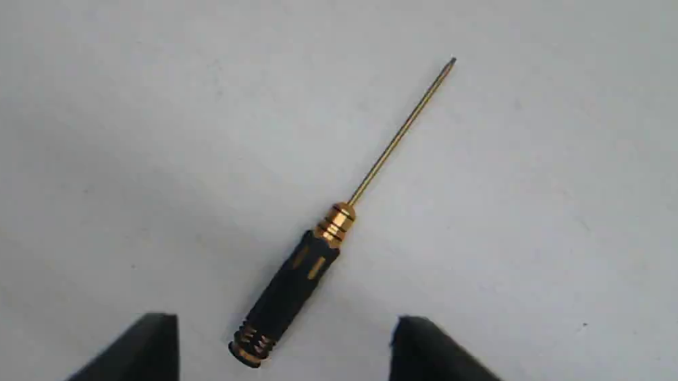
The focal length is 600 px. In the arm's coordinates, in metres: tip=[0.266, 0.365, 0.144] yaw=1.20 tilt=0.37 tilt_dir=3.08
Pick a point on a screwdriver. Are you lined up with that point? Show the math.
Screwdriver: pixel (292, 290)
Where the gripper would land: (316, 278)
Error right in the picture ≈ -0.011 m
Error up in the picture ≈ -0.005 m
Picture right, in the arm's axes = (cos(yaw), sin(yaw)) = (cos(1.20), sin(1.20)) = (0.362, 0.932)
Picture up, in the arm's axes = (-sin(yaw), cos(yaw)) = (-0.932, 0.362)
Move = error right * picture right + error up * picture up = -0.011 * (0.362, 0.932) + (-0.005) * (-0.932, 0.362) = (0.001, -0.012) m
Target = tip + move = (0.266, 0.365) + (0.001, -0.012) = (0.267, 0.353) m
Distance to move = sqrt(0.001^2 + (-0.012)^2) = 0.012 m
Lined up (within 0.02 m)? 0.012 < 0.02, so yes
